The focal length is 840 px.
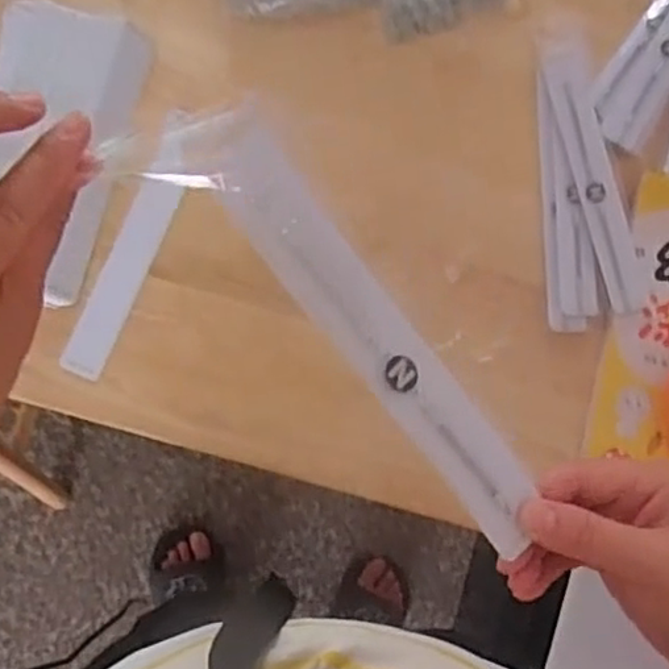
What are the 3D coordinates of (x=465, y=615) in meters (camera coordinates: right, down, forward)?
(0.203, 0.438, 1.243)

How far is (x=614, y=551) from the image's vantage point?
328mm

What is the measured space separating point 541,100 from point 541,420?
9.70 inches

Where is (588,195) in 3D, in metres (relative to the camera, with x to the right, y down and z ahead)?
(0.192, -0.101, 0.638)

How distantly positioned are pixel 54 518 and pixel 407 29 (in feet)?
2.942

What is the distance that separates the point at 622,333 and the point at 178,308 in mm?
330

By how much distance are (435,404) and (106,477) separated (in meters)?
1.012

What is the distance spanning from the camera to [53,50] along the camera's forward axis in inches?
24.04

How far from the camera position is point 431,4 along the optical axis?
0.657 metres

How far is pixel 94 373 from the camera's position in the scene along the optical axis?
60.2cm

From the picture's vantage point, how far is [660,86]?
2.185 ft

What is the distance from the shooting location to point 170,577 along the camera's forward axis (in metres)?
1.209

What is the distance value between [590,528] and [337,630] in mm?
196

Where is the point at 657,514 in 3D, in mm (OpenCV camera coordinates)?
(138, 78, 344)

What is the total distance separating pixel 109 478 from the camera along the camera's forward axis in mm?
1249

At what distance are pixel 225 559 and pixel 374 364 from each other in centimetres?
100.3

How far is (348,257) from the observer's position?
0.327 metres

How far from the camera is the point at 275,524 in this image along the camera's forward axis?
1264 millimetres
